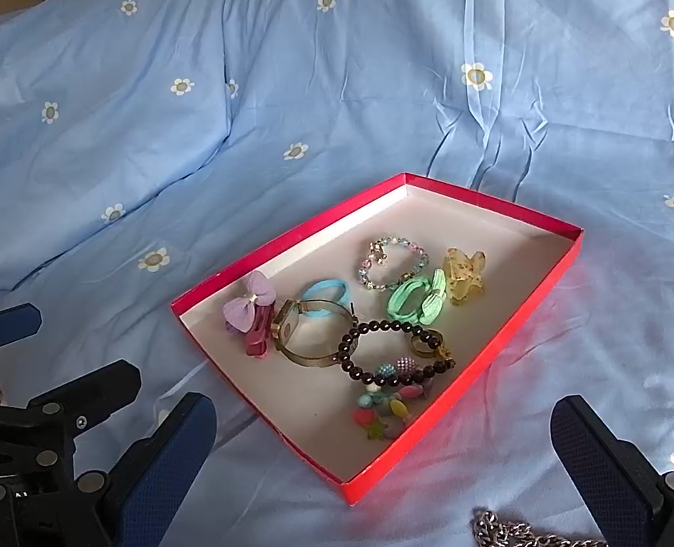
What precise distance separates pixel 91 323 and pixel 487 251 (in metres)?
0.432

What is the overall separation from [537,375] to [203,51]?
0.904 metres

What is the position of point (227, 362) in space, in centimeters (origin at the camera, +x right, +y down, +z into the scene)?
(-7.9, 6.3, 27.6)

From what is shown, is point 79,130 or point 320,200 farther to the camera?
point 79,130

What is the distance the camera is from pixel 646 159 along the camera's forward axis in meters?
0.373

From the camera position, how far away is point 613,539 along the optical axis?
55mm

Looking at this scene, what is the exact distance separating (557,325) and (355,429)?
157 mm

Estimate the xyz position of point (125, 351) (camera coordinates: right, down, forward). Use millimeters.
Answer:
(-205, 74, 344)

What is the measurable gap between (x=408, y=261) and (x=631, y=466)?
289 mm

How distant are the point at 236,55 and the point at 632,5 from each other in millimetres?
772

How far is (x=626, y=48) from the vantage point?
0.378m

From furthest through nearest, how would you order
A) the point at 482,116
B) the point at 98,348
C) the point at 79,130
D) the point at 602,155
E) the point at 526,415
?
the point at 79,130
the point at 482,116
the point at 602,155
the point at 98,348
the point at 526,415

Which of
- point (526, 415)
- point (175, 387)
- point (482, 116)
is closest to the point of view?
point (526, 415)

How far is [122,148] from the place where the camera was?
673mm

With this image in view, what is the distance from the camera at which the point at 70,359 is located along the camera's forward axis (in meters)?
0.364

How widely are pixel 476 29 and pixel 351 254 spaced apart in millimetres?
405

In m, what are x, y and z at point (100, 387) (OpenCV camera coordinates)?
(-0.091, 0.042, 0.130)

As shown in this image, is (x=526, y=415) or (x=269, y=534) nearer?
(x=269, y=534)

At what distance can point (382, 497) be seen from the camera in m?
0.178

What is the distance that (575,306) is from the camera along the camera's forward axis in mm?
261

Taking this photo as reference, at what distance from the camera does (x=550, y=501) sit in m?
0.148

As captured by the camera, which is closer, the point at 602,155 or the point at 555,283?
the point at 555,283

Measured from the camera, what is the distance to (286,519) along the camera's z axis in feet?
0.573
